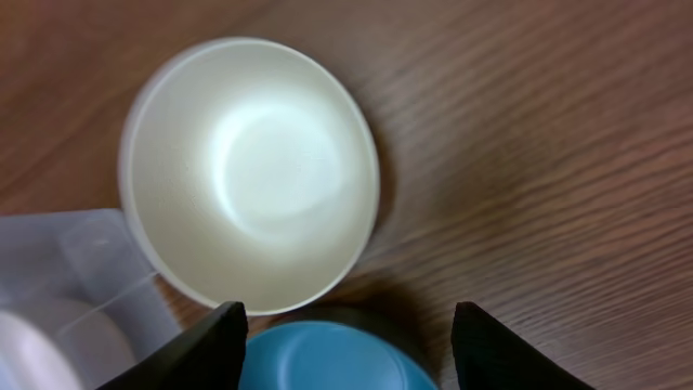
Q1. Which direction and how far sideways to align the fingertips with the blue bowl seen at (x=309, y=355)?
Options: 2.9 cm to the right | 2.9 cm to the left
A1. 2.9 cm to the left

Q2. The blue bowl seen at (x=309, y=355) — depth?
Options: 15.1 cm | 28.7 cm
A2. 28.7 cm

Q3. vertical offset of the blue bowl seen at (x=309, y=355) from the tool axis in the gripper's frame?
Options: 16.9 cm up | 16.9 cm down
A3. 16.9 cm down

